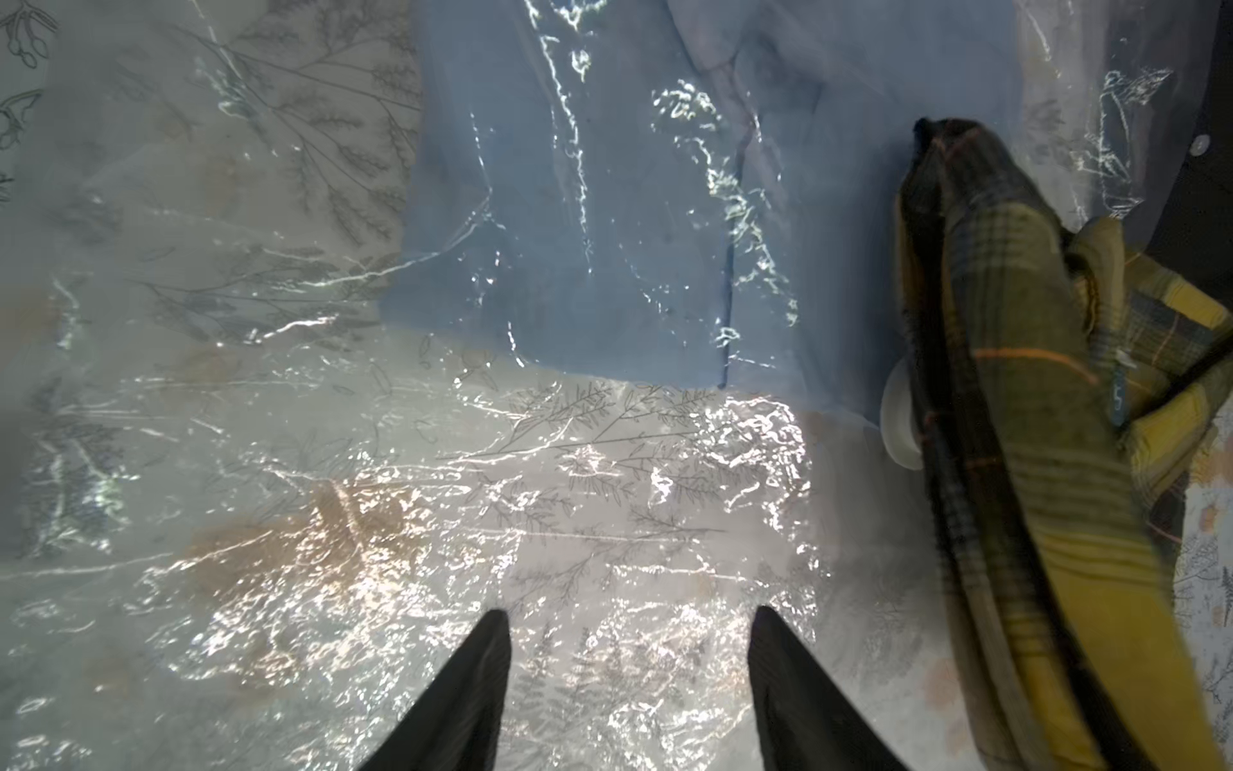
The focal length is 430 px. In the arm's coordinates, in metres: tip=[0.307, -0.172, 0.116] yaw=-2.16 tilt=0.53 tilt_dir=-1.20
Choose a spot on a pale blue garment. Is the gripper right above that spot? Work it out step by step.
Pale blue garment: pixel (661, 164)
Where the gripper would land: (551, 497)
Gap right in the image ≈ 0.050 m
Gap up in the image ≈ 0.137 m
Image right, in the arm's axes = (cos(yaw), sin(yaw)) = (cos(-2.16), sin(-2.16)) = (-0.556, -0.831)
Image up, in the arm's axes = (-sin(yaw), cos(yaw)) = (0.831, -0.556)
Move = gap right × image right + gap up × image up = 0.050 × (-0.556, -0.831) + 0.137 × (0.831, -0.556) = (0.086, -0.118) m
Goal = tip + move = (0.307, -0.172) + (0.086, -0.118) = (0.393, -0.290) m
Length of the move = √(0.086² + (-0.118)²) = 0.146 m
Lined up (within 0.02 m)? 0.146 ≥ 0.02, so no
